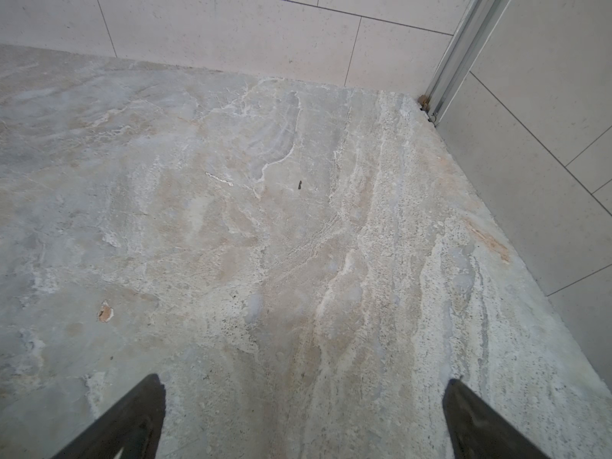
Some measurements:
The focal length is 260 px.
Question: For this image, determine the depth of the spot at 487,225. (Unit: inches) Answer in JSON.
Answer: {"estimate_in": 9.9}

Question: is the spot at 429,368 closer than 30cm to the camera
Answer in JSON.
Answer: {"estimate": true}

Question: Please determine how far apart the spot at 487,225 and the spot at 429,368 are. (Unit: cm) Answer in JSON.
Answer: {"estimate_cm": 16.2}

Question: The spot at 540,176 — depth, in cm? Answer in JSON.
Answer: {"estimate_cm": 27.3}

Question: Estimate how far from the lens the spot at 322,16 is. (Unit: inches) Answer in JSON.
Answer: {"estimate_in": 13.2}

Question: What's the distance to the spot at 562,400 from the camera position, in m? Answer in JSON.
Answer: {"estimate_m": 0.163}

